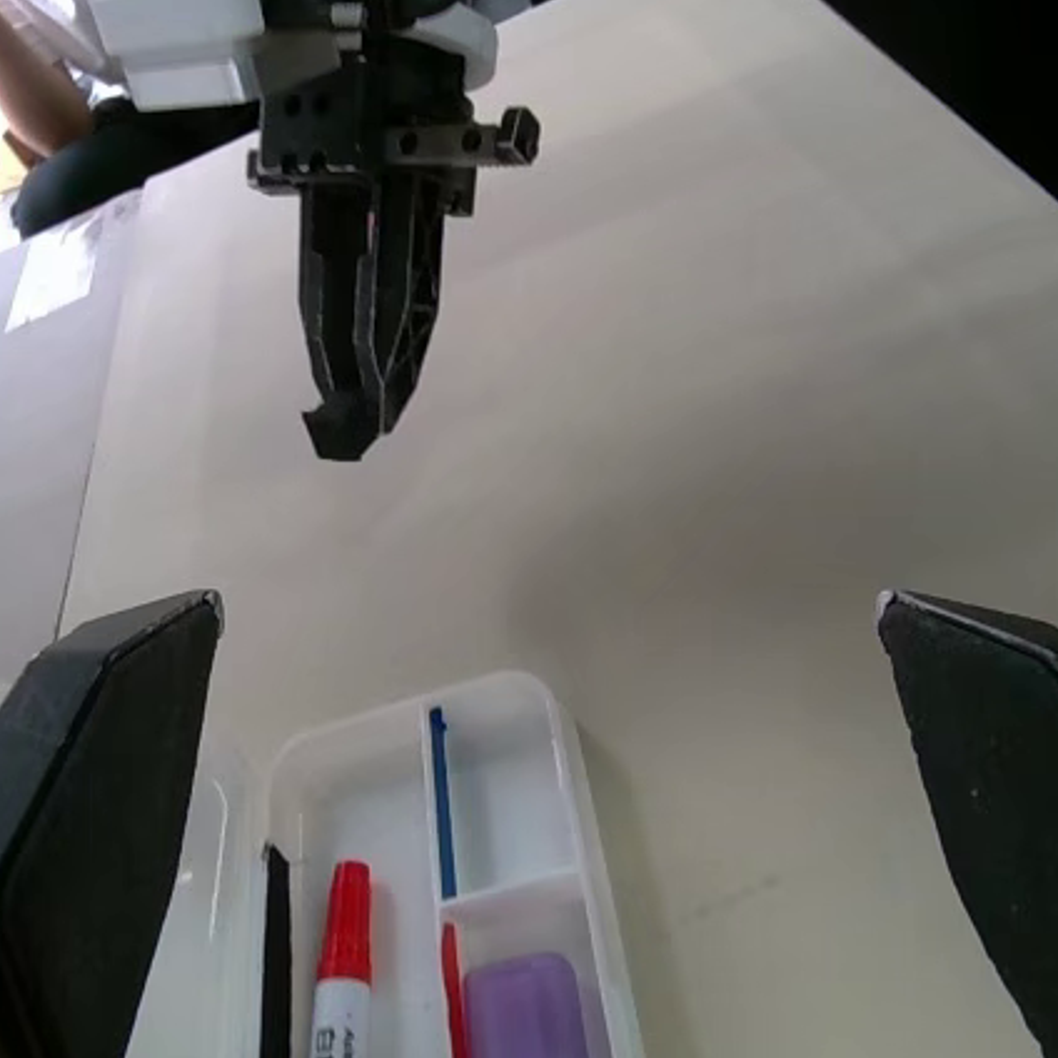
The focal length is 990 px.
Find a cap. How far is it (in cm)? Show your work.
Pixel: (348, 941)
Edge pixels: (344, 862), (344, 976)
Size in pixels = 976 - 862 = 114 px
Real size ≈ 2.9 cm
Distance from the camera = focal length * real size / size in pixels = 990 * 2.9 / 114 = 25.2 cm
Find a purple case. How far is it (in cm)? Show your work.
Pixel: (525, 1004)
Edge pixels: (472, 1056), (586, 1042)
Size in pixels = sqrt((586 - 472)^2 + (1056 - 1042)^2) = 115 px
Real size ≈ 2.5 cm
Distance from the camera = focal length * real size / size in pixels = 990 * 2.5 / 115 = 21.5 cm
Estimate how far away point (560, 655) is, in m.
0.287
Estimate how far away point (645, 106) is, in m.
0.482
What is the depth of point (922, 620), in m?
0.096
